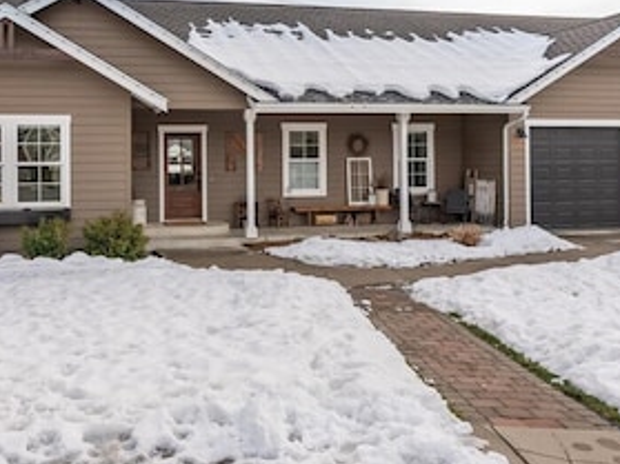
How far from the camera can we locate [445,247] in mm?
11984

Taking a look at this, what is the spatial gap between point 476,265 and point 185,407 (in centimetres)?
735

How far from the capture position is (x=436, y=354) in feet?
20.0

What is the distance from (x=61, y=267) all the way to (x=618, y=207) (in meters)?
12.2

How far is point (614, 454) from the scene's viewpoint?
14.3 feet

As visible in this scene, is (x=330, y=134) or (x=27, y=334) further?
(x=330, y=134)

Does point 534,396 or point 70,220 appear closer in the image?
point 534,396

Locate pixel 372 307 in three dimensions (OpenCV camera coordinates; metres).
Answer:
(0.69, 0.84, 7.78)

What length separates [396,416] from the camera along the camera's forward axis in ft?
14.8

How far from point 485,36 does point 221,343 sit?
14106 mm

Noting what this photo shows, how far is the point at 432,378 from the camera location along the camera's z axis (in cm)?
546

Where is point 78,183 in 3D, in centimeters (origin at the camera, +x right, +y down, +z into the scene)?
(-409, -87, 1063)

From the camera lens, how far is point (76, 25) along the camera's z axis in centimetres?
1116

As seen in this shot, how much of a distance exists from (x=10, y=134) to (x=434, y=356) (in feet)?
26.1

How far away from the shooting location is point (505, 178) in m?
14.2

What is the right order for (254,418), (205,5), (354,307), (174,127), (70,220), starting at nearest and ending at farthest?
(254,418) < (354,307) < (70,220) < (174,127) < (205,5)

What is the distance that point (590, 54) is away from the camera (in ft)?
45.5

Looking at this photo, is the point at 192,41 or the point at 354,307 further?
the point at 192,41

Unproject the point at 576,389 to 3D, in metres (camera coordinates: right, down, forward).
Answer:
(2.01, 1.17, 5.38)

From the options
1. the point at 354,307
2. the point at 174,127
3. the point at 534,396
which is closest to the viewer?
the point at 534,396

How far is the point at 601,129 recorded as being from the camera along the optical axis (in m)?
14.9

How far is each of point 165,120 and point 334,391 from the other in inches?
376

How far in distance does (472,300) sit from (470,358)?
193 cm
